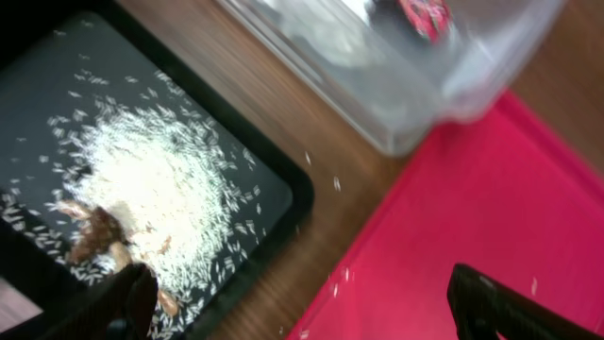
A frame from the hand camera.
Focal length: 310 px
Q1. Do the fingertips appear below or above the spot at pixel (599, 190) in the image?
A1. In the image, the fingertips are below the spot at pixel (599, 190).

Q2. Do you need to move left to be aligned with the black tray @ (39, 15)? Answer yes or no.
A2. Yes

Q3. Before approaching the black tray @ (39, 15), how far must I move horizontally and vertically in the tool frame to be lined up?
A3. Move 0.21 meters to the left and 0.08 meters up.

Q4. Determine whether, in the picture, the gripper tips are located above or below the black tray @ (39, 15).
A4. In the picture, the gripper tips are below the black tray @ (39, 15).

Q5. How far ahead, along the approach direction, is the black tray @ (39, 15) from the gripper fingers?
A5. The black tray @ (39, 15): 0.20 meters.

